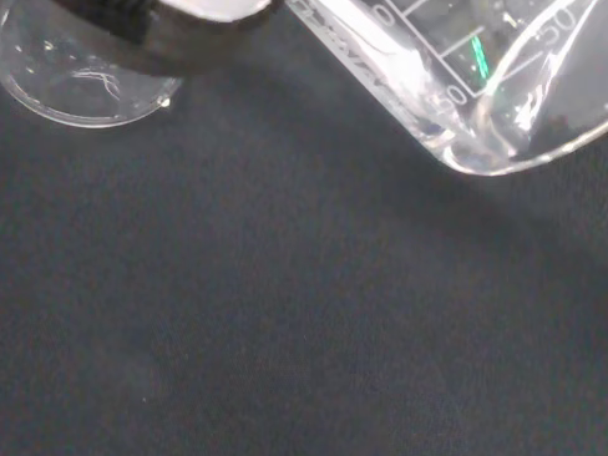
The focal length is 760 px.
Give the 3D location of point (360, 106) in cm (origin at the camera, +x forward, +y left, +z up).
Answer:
(27.0, -2.0, 4.3)

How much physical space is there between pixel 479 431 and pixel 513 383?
21 mm

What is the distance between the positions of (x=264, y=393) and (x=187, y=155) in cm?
8.0

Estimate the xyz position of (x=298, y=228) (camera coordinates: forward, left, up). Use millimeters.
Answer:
(250, 2, 0)

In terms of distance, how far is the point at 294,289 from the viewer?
0.243 meters

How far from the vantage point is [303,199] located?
253 mm

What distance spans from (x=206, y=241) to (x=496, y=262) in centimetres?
10.1

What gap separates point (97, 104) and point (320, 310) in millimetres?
96

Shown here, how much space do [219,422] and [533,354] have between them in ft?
0.356

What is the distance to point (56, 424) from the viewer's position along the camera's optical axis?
21.3 centimetres

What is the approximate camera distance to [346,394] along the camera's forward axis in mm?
237

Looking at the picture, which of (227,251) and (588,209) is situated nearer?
(227,251)

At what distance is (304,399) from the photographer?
0.765 feet

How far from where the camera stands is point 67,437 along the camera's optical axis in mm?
213

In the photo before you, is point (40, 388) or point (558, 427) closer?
point (40, 388)

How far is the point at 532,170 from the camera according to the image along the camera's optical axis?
0.920ft

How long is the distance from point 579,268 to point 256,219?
0.118m

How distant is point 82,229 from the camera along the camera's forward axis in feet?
0.759

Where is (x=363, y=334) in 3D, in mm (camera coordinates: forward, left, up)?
(244, -19, -34)

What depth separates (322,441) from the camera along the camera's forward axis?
0.231 meters
